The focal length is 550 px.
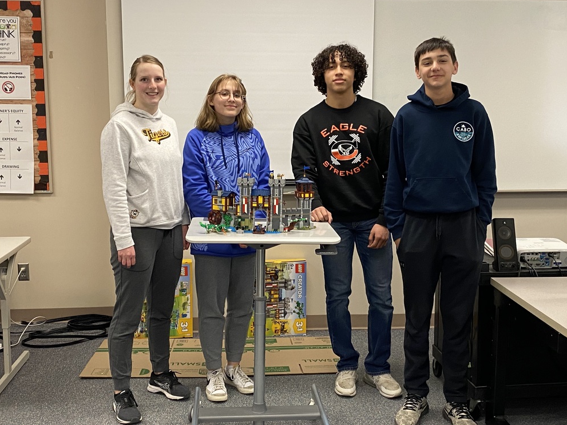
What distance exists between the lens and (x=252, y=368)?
2916mm

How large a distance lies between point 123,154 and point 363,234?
1.14 m

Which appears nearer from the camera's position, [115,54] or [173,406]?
[173,406]

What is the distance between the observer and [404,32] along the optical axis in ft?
11.4

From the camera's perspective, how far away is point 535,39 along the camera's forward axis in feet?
11.6

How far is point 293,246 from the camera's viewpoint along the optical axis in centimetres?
360

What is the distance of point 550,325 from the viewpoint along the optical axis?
178cm

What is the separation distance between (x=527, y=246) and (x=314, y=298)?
1517 millimetres

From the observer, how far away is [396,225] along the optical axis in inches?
92.2

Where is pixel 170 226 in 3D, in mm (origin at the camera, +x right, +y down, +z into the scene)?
(-483, 59, 2343)

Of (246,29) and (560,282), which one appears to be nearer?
(560,282)

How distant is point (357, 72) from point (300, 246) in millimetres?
1365

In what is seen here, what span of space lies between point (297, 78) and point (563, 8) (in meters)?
1.77

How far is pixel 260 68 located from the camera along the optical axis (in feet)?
11.2

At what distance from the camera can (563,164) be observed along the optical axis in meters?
3.63

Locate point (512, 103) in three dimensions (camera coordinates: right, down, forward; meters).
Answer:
(1.48, -0.71, 3.55)

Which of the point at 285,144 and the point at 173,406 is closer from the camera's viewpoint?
the point at 173,406

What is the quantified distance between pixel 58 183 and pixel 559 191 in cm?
332

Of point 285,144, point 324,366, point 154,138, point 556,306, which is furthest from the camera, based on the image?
point 285,144

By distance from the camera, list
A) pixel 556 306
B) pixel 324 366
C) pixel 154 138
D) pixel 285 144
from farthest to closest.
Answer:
pixel 285 144 → pixel 324 366 → pixel 154 138 → pixel 556 306

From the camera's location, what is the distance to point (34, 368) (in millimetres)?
2924

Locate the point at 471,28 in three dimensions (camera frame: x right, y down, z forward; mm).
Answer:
(1189, -1168, 3488)

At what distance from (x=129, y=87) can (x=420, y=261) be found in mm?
2105
